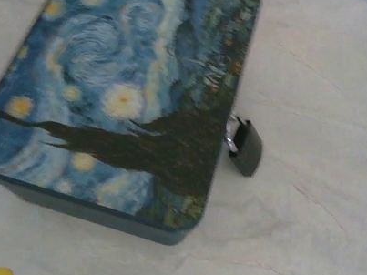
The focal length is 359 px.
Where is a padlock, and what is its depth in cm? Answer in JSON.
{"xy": [244, 146], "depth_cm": 24.5}
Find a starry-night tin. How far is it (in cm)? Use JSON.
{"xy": [118, 78], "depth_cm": 20.3}
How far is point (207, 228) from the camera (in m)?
0.252
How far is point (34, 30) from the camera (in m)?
0.210
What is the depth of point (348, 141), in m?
0.289
